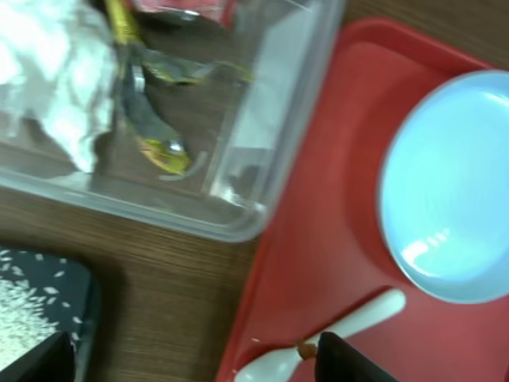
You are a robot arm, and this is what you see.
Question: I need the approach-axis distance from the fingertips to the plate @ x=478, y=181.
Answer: 24cm

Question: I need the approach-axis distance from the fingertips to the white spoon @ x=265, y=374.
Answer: 15cm

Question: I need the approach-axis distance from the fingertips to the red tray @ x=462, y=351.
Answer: 19cm

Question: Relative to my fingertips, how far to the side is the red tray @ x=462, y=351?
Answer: Right by 24cm

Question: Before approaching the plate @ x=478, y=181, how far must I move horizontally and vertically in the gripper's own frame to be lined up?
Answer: Right by 24cm / down by 5cm

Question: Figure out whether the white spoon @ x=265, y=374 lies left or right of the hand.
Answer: Right

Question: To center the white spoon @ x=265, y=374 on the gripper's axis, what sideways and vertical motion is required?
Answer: Right by 5cm / down by 18cm

